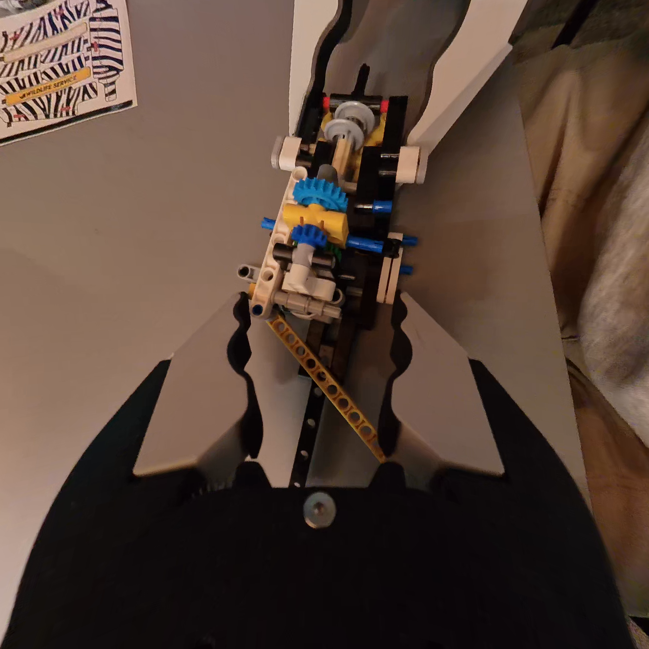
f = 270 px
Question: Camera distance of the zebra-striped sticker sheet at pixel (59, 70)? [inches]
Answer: About 7.9 inches

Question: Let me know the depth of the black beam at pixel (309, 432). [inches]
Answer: About 5.5 inches

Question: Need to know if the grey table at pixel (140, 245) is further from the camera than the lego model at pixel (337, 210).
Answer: Yes

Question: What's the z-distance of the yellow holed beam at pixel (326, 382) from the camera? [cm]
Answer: About 13.0 centimetres

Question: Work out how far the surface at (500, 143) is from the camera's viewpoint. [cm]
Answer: About 14.9 centimetres

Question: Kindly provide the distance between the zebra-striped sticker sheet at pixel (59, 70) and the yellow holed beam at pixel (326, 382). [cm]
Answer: About 29.7 centimetres

